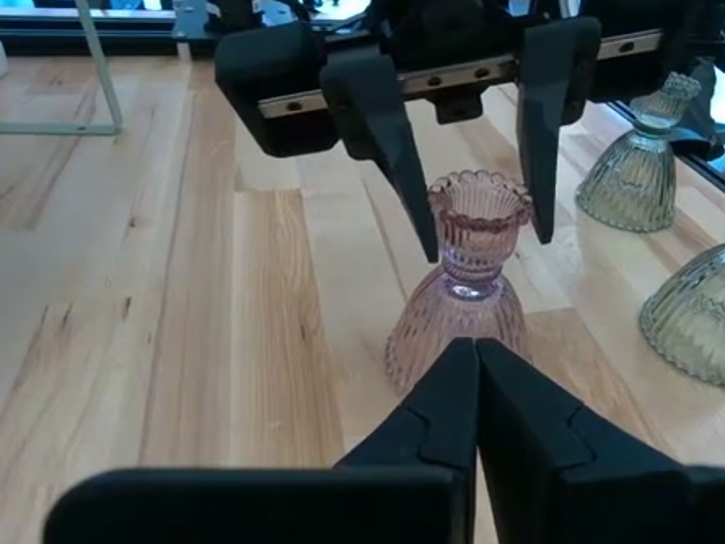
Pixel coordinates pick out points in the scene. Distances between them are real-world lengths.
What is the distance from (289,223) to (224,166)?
0.302ft

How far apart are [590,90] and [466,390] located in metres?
0.207

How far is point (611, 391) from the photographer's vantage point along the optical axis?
9.29 inches

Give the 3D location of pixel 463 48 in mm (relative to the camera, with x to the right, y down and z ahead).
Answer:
(42, -93, 215)

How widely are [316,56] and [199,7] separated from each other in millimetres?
474

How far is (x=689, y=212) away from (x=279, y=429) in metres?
0.327

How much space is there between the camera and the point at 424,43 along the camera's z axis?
21.6 centimetres

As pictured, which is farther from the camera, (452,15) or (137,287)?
(137,287)

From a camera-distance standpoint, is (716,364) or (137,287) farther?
(137,287)

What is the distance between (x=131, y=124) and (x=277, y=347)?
293mm

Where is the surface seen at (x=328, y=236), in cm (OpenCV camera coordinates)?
(-2.0, -2.2, 33.4)

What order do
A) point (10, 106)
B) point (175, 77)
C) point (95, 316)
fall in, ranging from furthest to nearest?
point (175, 77) > point (10, 106) > point (95, 316)

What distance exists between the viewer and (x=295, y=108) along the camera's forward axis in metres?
0.228

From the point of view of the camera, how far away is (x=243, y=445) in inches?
8.60

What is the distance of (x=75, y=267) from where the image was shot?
308 mm

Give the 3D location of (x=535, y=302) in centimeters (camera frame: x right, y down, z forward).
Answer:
(9.7, 1.7, 28.5)

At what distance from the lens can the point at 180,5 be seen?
23.89 inches

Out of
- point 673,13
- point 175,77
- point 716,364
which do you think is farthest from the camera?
point 175,77

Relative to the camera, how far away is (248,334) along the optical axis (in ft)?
0.878

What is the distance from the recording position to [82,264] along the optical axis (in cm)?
31.1

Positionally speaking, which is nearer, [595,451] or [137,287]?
[595,451]

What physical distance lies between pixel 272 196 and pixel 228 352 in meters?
0.144

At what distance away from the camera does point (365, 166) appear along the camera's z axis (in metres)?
0.408
